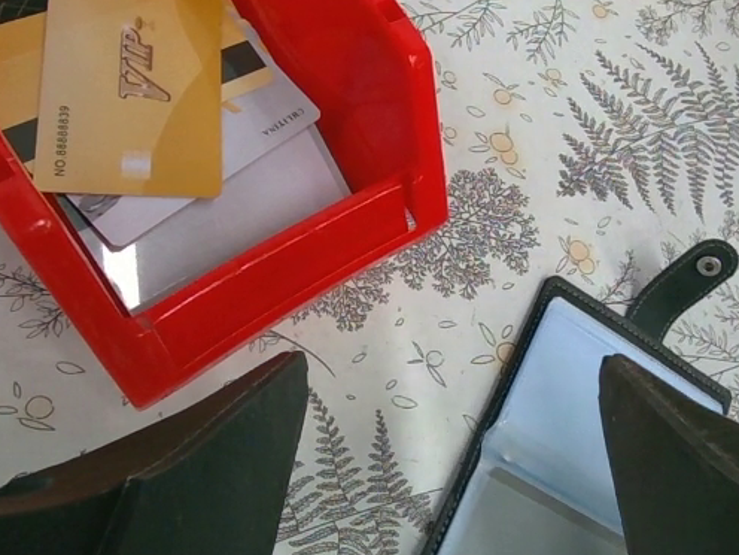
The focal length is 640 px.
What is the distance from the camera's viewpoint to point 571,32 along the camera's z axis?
31.5 centimetres

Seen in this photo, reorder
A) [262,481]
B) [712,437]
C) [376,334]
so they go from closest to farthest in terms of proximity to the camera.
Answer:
[712,437]
[262,481]
[376,334]

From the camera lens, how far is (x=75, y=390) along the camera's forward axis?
0.711ft

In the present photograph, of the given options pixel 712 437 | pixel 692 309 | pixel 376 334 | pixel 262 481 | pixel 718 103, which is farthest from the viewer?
pixel 718 103

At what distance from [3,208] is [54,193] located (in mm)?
61

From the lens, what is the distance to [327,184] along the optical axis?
24.7cm

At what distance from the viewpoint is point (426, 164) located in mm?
213

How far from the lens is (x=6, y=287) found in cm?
22.2

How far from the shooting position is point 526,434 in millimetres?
242

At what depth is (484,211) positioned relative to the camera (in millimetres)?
272

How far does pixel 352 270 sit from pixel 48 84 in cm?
11.2

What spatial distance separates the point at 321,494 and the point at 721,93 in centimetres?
29.5

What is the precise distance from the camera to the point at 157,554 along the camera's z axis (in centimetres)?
8.1

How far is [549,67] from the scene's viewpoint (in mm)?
304

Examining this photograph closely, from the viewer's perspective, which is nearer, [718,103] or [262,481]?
[262,481]

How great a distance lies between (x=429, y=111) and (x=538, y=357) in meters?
0.112

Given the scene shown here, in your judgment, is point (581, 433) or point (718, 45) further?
point (718, 45)

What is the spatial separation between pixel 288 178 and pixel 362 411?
89 mm

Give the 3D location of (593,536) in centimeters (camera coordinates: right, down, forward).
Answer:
(8.4, 9.7, 22.9)

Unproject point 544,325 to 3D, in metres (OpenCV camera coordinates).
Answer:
(0.074, 0.020, 0.261)

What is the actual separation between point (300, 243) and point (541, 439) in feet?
0.397

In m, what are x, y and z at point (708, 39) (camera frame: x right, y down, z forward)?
(0.192, -0.136, 0.340)

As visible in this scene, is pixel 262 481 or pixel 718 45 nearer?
pixel 262 481
